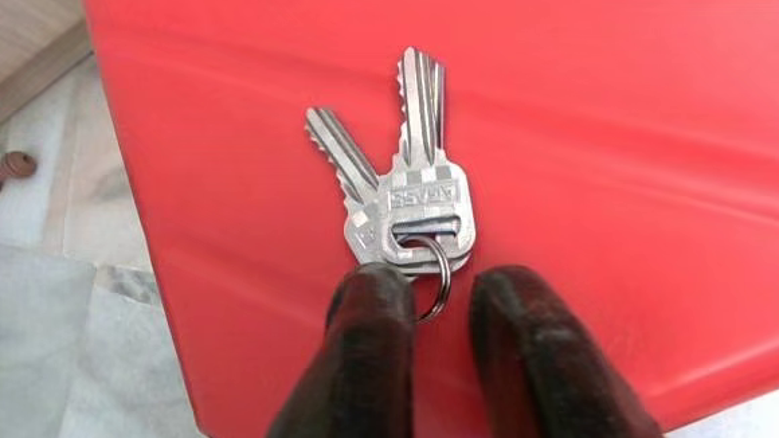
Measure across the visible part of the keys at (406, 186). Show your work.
Physical size ≈ 2.6 cm
Edge pixels: (345, 208), (461, 168)
Size in the image = √((461 - 345)² + (208 - 168)²) = 123 px
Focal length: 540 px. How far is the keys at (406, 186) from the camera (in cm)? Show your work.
Depth = focal length · physical size / size in the image = 540 · 2.6 / 123 = 11.4 cm
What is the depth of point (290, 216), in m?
0.13
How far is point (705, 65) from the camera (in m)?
0.11
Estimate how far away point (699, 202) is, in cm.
10.4
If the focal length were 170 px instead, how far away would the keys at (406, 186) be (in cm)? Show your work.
Depth = focal length · physical size / size in the image = 170 · 2.6 / 123 = 3.6 cm
